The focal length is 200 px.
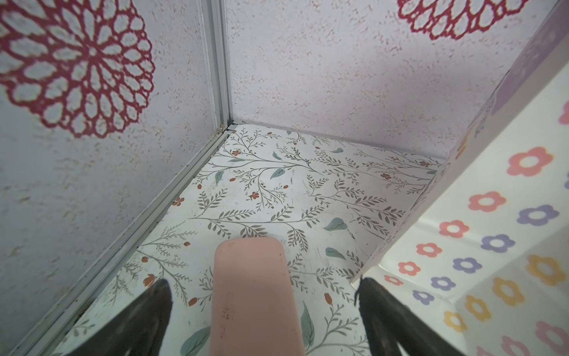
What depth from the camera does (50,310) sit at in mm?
219

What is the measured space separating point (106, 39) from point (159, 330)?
28.7cm

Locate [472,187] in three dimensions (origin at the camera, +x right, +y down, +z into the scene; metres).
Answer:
(0.119, 0.006, 0.115)

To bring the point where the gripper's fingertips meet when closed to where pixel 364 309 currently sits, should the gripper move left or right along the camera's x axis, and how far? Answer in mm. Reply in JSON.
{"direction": "right", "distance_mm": 45}

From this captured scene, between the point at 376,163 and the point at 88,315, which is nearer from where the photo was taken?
the point at 88,315

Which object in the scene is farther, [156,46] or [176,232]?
[156,46]

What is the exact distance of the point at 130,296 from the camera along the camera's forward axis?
19.1cm

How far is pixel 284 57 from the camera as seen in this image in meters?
0.39

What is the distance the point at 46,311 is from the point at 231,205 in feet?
0.74

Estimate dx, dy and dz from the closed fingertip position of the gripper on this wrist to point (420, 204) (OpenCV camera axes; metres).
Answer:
(0.106, -0.033, 0.041)

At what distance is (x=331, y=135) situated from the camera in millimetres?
452

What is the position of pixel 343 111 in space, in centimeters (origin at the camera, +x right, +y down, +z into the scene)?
(16.1, -12.8, 42.1)

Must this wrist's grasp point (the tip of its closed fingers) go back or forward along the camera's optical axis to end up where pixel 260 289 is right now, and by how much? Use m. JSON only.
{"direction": "forward", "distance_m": 0.074}

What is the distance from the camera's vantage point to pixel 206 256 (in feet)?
0.73

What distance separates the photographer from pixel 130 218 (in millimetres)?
302

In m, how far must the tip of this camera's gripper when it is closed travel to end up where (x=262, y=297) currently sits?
0.08

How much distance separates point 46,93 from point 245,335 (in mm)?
268

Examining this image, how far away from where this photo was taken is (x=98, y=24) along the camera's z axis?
215 mm

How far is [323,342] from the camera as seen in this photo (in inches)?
6.65

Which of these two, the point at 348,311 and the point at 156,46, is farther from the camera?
the point at 156,46

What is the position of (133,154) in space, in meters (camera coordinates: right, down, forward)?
(-0.194, -0.029, 0.288)

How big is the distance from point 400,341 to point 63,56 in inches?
12.54

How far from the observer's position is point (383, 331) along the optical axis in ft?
0.26

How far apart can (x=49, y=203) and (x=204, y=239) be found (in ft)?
0.52

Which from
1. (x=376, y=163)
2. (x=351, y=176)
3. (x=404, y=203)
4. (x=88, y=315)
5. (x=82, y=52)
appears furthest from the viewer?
(x=376, y=163)

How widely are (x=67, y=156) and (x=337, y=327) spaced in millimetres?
314

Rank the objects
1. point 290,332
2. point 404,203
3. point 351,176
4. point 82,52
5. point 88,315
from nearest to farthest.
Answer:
point 290,332 < point 88,315 < point 82,52 < point 404,203 < point 351,176
